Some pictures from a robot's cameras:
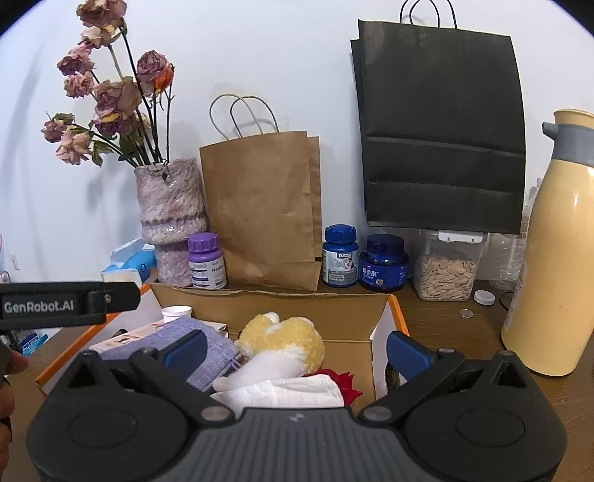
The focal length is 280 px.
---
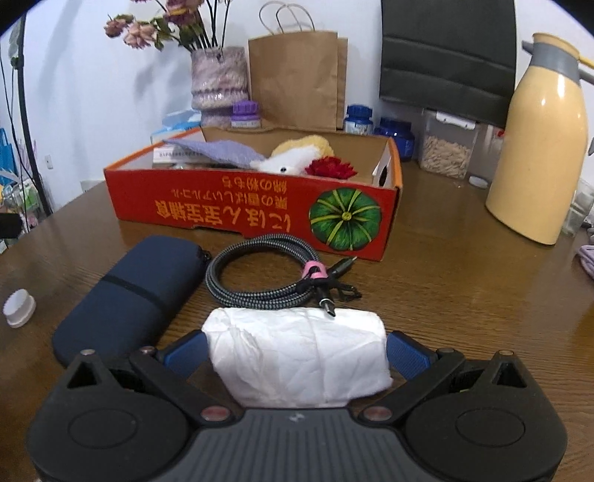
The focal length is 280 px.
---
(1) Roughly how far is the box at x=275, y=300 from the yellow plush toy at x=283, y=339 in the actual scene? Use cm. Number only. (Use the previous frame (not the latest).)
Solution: 8.7
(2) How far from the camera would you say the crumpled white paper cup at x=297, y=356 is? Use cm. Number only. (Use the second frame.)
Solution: 11.7
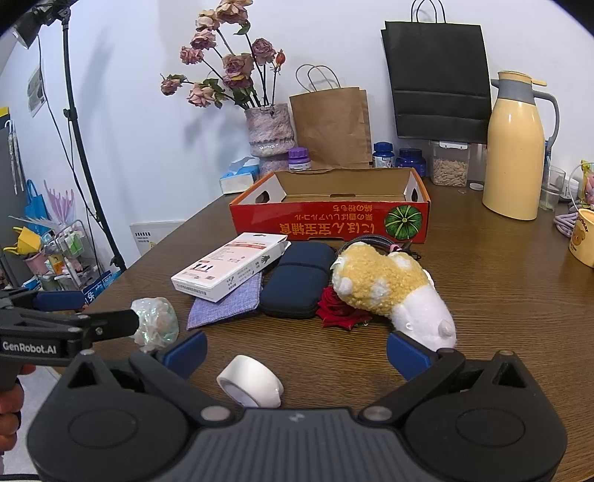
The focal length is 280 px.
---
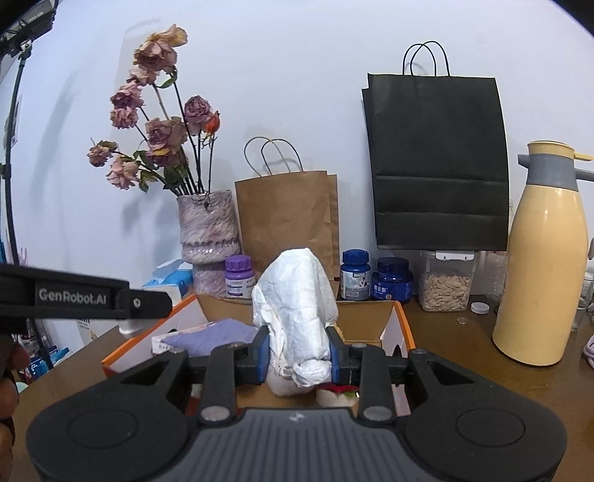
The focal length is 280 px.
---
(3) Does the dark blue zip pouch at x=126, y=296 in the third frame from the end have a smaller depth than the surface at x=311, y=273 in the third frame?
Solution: Yes.
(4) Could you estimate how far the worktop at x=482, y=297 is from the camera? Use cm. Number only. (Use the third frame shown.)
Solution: 28.3
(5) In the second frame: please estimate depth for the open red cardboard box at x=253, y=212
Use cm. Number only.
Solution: 23.9
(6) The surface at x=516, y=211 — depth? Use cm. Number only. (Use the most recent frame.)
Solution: 30.1
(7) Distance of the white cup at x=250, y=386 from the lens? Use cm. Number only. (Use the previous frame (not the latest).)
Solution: 18.5
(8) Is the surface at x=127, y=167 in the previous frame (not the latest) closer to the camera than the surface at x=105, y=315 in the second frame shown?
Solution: No.
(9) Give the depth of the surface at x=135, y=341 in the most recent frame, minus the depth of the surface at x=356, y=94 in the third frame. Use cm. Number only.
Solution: -31.7
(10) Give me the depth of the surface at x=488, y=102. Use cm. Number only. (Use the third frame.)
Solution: 45.6
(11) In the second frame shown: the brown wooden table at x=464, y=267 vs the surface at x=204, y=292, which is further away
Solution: brown wooden table at x=464, y=267
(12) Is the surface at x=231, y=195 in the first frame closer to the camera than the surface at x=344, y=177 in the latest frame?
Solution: Yes.
